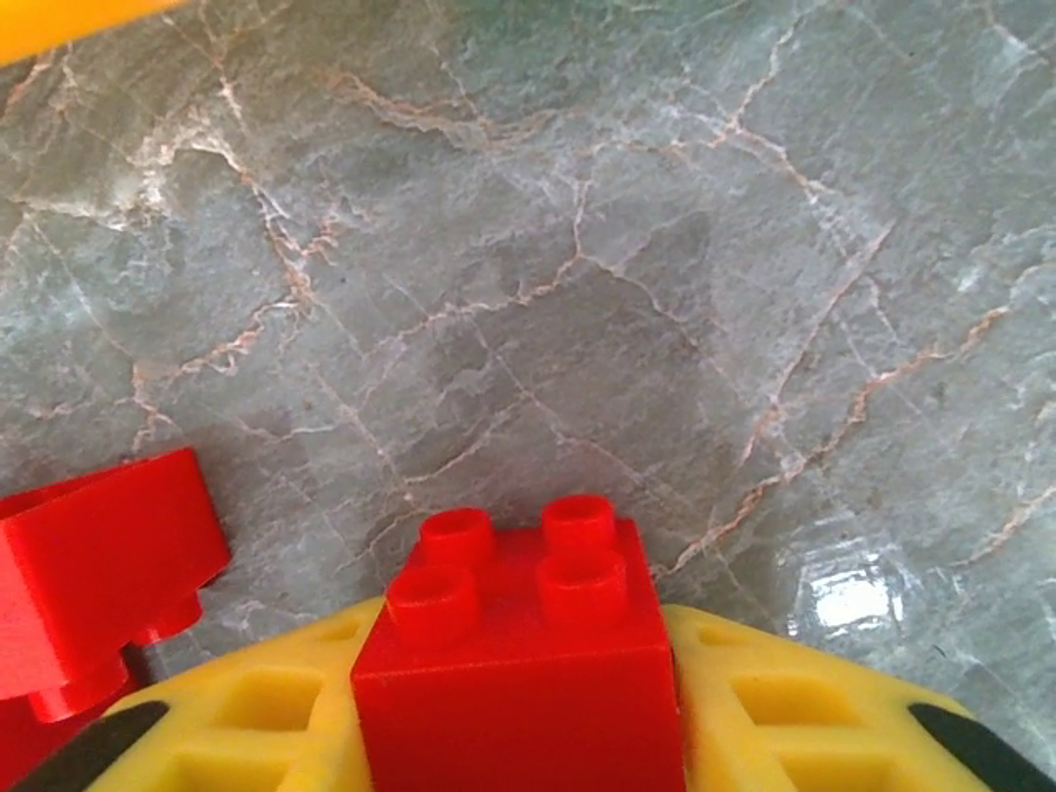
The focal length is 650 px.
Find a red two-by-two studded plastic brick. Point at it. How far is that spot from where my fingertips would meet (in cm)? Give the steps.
Where the fingertips would meet: at (537, 633), depth ≈ 9.3 cm
Red two-by-two studded plastic brick: at (515, 669), depth ≈ 6.5 cm
Ahead = object depth - fingertip depth = 6.5 - 9.3 = -2.8 cm
Right of the fingertips ≈ -0.2 cm
Down from the fingertips ≈ -0.7 cm
Total distance = √(ahead² + right² + down²) = √((-2.8)² + (-0.2)² + (-0.7)²) = 2.9 cm
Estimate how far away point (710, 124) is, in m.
0.082
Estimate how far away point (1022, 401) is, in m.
0.084
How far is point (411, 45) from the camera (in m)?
0.084
